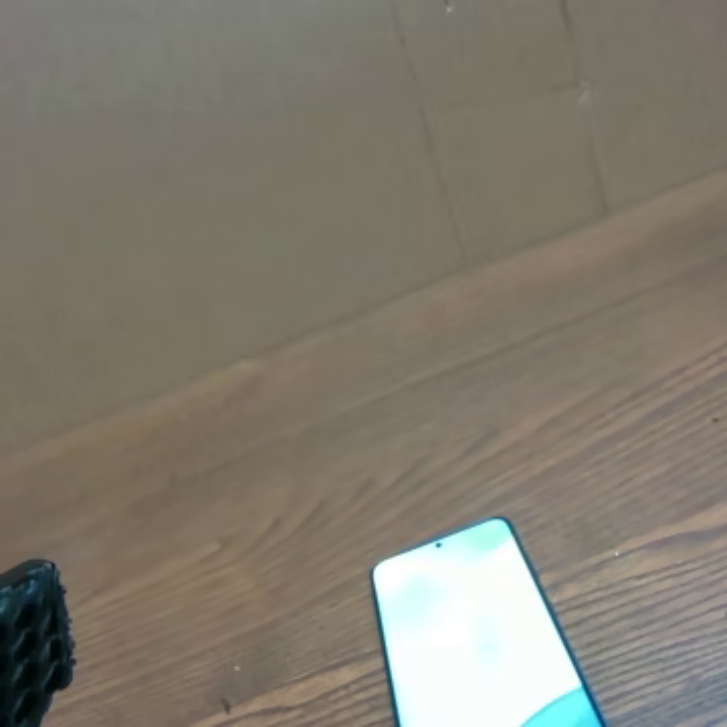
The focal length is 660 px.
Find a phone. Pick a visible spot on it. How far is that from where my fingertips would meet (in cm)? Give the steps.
Where the fingertips would meet: pixel (379, 597), depth ~ 9.5 cm
Phone: pixel (485, 669), depth ~ 26.6 cm
Forward = object depth - fingertip depth = 26.6 - 9.5 = 17.1 cm
Right of the fingertips ~ 4.1 cm
Down from the fingertips ~ 9.0 cm
Distance = sqrt(forward**2 + right**2 + down**2) = sqrt(17.1**2 + 4.1**2 + 9.0**2) = 19.8 cm
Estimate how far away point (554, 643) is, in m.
0.265
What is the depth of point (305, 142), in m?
0.568
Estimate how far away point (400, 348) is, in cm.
54.3
